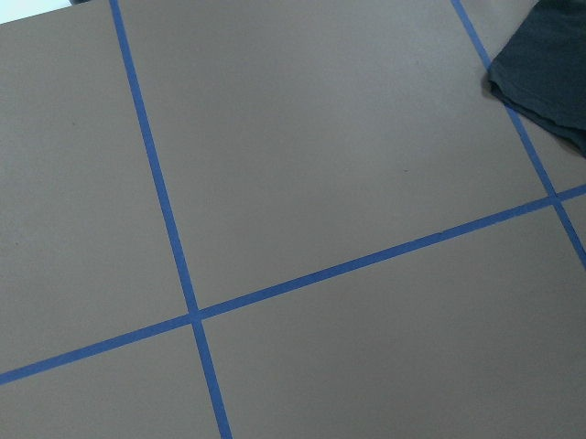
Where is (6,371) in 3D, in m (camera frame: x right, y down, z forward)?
(-0.276, 0.144, 0.407)

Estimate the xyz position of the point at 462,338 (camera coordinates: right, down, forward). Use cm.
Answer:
(16.9, 11.6, 42.4)

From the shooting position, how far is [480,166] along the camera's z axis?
47.0 cm

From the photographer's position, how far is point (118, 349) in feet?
1.359

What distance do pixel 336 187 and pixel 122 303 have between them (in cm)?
25.0

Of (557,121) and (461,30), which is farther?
(461,30)

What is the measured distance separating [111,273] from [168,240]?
0.065 meters

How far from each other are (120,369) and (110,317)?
5.1cm

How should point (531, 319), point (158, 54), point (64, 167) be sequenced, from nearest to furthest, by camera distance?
1. point (531, 319)
2. point (64, 167)
3. point (158, 54)

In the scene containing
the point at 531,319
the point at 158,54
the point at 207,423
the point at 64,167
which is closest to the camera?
the point at 207,423

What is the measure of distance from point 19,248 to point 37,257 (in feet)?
0.073

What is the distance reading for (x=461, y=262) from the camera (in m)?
0.443

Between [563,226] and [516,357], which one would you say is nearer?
[516,357]

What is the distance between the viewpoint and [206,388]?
0.408 m

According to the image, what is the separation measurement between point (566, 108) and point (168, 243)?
1.547ft

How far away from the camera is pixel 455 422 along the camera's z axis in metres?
0.404

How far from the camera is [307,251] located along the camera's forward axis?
1.454 feet

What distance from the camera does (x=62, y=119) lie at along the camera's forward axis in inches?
18.67

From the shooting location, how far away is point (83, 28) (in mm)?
503

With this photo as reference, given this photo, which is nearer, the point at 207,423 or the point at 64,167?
the point at 207,423

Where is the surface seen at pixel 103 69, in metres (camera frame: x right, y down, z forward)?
(-0.219, -0.176, 0.491)

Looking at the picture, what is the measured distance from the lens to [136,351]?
1.359 ft

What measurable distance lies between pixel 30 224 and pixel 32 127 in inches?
4.40
